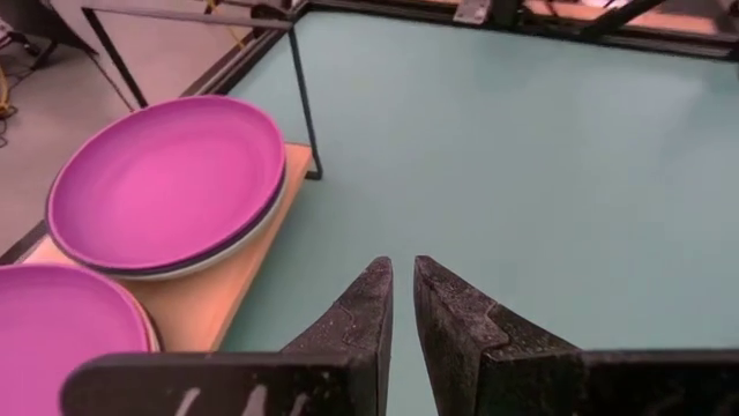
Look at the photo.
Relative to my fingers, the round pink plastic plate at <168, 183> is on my left.
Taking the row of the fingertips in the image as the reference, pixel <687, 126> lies above it.
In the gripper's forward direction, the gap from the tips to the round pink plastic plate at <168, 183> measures 9.1 inches.
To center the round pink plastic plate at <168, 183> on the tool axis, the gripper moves 7.8 inches to the left and 1.4 inches down.
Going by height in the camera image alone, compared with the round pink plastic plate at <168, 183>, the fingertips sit lower.
